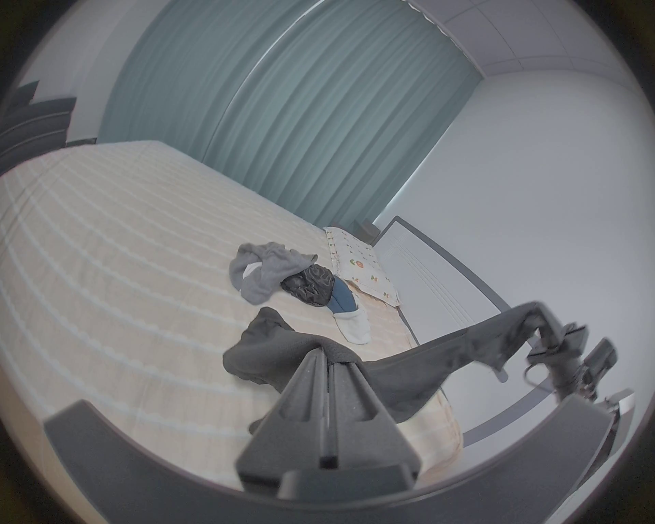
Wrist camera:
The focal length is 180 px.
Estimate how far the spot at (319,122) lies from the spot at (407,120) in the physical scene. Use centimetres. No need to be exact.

In the real scene, the spot at (407,120) and the spot at (319,122) are separated by 81 cm, point to point.

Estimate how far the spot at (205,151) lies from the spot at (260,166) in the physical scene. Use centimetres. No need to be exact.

In the real scene, the spot at (260,166) and the spot at (205,151) are separated by 53 cm, point to point.

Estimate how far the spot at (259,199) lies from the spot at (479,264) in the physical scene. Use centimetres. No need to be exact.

In the real scene, the spot at (479,264) and the spot at (259,199) are separated by 134 cm, point to point.

